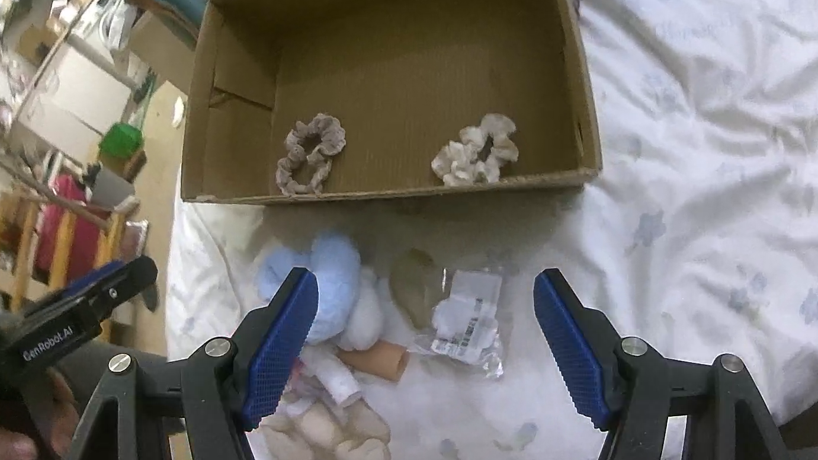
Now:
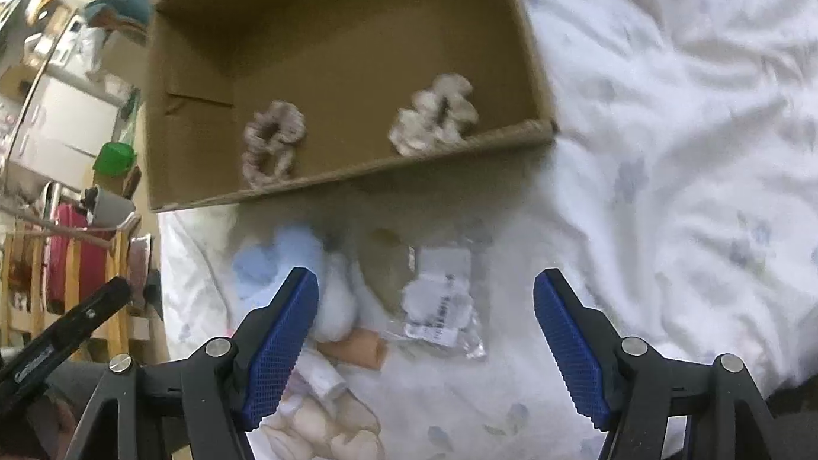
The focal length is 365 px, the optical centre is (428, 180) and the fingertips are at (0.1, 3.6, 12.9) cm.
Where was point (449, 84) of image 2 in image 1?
[495, 123]
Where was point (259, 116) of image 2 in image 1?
[301, 125]
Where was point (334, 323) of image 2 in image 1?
[362, 334]
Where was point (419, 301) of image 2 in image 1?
[448, 320]
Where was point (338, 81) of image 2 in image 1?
[385, 104]
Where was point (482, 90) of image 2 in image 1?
[523, 132]
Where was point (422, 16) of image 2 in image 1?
[475, 54]
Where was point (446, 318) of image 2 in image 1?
[472, 338]
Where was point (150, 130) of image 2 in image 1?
[192, 119]
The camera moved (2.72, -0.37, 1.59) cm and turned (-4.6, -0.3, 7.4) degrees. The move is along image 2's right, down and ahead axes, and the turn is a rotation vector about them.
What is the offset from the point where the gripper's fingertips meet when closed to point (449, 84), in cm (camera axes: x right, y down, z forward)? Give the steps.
Match in image 1: (495, 123)
Lens distortion: small
With the camera's turn undone = (495, 123) rotated by (4.6, 0.3, -7.4) degrees = (488, 84)
Parallax in x = 488 − 449 = 39 px
Pixels from centre = 488 − 428 = 60 px
Depth = (focal length × move right − pixels from centre × move ahead) / parallax = (365 × 2.72 − 60 × 1.59) / 39 = (992.8 − 95.4) / 39 = 897.4 / 39 = 23.0 cm
Right of the camera ≈ 1.3 cm
Down from the camera ≈ -6.2 cm
Offset = (right, down, depth) − fingertips = (1.3, -6.2, 23.0) − (0.1, 3.6, 12.9) = (1.2, -9.8, 10.1) cm
Is that point where the fingertips would close? no
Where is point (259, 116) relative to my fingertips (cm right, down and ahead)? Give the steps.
Match in image 1: (301, 125)
Lens distortion: too large to triangulate
Depth ≈ 28.5 cm
Right of the camera ≈ -14.5 cm
Down from the camera ≈ -5.5 cm
Offset = (right, down, depth) − fingertips = (-14.5, -5.5, 28.5) − (0.1, 3.6, 12.9) = (-14.6, -9.1, 15.6) cm
Is that point where the fingertips would close? no
